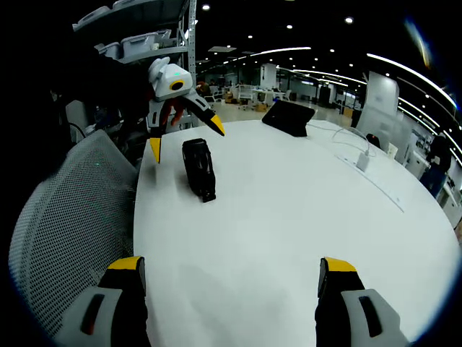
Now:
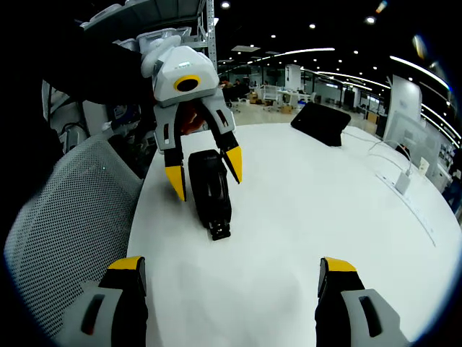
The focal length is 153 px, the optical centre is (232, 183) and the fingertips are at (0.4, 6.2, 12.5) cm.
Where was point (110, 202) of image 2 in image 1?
[109, 194]
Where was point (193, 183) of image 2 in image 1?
[188, 162]
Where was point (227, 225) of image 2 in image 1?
[213, 191]
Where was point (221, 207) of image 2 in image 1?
[209, 177]
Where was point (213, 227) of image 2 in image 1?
[202, 192]
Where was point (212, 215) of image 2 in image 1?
[202, 184]
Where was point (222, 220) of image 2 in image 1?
[209, 187]
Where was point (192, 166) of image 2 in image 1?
[185, 150]
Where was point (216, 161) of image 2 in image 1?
[203, 144]
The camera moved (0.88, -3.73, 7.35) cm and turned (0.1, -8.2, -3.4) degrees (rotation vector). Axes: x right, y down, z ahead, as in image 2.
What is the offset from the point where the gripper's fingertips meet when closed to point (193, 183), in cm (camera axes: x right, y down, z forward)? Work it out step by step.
In image 1: (188, 162)
Lens distortion: small
With the camera's turn undone = (188, 162) rotated by (-0.1, 8.2, 3.4) degrees = (212, 161)
Shift in y = 161 - 183 = -22 px
Pixels from centre = 161 - 183 = -22 px
Depth = (focal length * move down - pixels from centre * move ahead) / shift = (153 * (-3.73) - (-22) * 7.35) / (-22) = (-570.69 - (-161.7)) / (-22) = -408.99 / (-22) = 18.6 cm
Right of the camera = (x - centre x) * depth / focal length = (193 - 232) * 18.6 / 153 = -4.7 cm
Down from the camera = (y - centre y) * depth / focal length = (183 - 183) * 18.6 / 153 = 0.0 cm
Offset = (right, down, depth) - fingertips = (-4.7, 0.0, 18.6) - (0.4, 6.2, 12.5) = (-5.1, -6.2, 6.1) cm
Between the fingers? no
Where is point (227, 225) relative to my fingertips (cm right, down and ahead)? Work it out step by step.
In image 1: (213, 191)
Lens distortion: small
With the camera's turn undone = (213, 191) rotated by (-0.1, 8.2, 3.4) degrees = (235, 191)
Shift in y = 191 - 225 = -34 px
Pixels from centre = 191 - 183 = 8 px
Depth = (focal length * move down - pixels from centre * move ahead) / shift = (153 * (-3.73) - 8 * 7.35) / (-34) = (-570.69 - 58.8) / (-34) = -629.49 / (-34) = 18.5 cm
Right of the camera = (x - centre x) * depth / focal length = (227 - 232) * 18.5 / 153 = -0.6 cm
Down from the camera = (y - centre y) * depth / focal length = (225 - 183) * 18.5 / 153 = 5.1 cm
Offset = (right, down, depth) - fingertips = (-0.6, 5.1, 18.5) - (0.4, 6.2, 12.5) = (-1.0, -1.1, 6.0) cm
Between the fingers? no
